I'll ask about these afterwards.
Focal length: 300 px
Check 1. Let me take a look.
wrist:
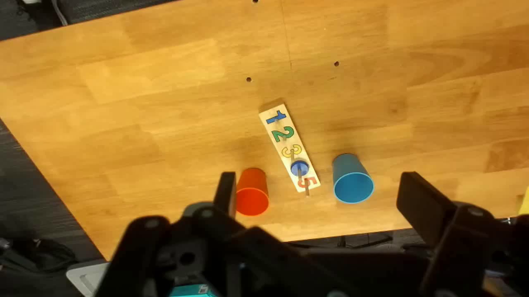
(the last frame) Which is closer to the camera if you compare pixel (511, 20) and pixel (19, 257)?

pixel (511, 20)

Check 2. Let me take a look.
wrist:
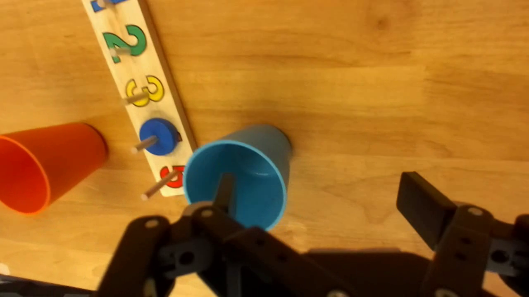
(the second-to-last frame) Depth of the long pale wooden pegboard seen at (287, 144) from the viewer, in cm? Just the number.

61.2

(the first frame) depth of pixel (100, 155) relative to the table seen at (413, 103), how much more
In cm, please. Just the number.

9.7

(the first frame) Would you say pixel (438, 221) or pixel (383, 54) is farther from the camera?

pixel (383, 54)

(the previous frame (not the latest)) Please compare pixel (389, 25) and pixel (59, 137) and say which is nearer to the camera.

pixel (389, 25)

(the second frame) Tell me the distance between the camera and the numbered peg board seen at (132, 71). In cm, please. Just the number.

28.2

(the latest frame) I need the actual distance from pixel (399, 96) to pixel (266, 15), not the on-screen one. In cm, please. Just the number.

12.7

